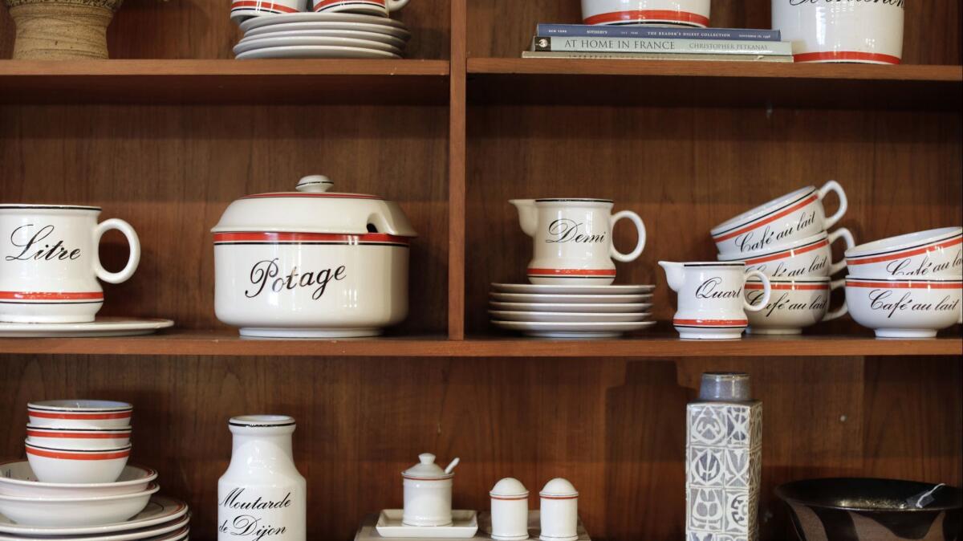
Estimate how far from the lens the lidded soup tureen is.
(1) 6.3 ft
(2) 4.1 ft
Answer: (1) 6.3 ft
How far away from the viewer does point (x=597, y=442) sit?
(1) 7.2 ft
(2) 3.6 ft
Answer: (1) 7.2 ft
Under 3 ft from the camera, the white saucer at (x=571, y=306)?
(1) No
(2) Yes
Answer: (1) No
Measure how far the shallow white dish at (x=331, y=26) and point (x=294, y=228) are from each other.
(1) 1.3 ft
(2) 0.8 ft
Answer: (2) 0.8 ft
From the camera, how far is the tureen lid at (x=314, y=212)?
(1) 4.3 ft
(2) 1.9 ft
(3) 2.9 ft
(4) 6.4 ft
Answer: (4) 6.4 ft
Guess how far the shallow white dish at (x=331, y=26) is from the lens.
(1) 6.3 ft
(2) 3.0 ft
Answer: (1) 6.3 ft
How far is point (x=320, y=47) from me, looking through this camera?
(1) 6.3 ft
(2) 28.4 ft
(3) 10.4 ft
(4) 17.2 ft
Answer: (1) 6.3 ft
How far from the camera would you say point (x=294, y=228) is?
(1) 3.9 ft
(2) 2.5 ft
(3) 6.3 ft
Answer: (3) 6.3 ft
